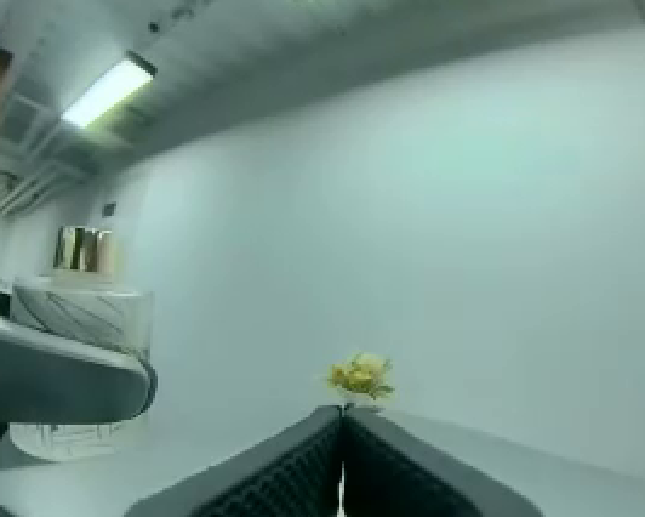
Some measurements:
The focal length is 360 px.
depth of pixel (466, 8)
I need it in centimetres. around 129.4 cm
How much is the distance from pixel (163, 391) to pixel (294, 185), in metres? around 1.241 m
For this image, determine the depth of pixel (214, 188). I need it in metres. around 2.003 m
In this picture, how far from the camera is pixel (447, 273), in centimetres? around 109.3 cm
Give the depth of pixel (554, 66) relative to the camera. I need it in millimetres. around 1012 mm
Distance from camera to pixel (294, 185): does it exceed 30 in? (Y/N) Y
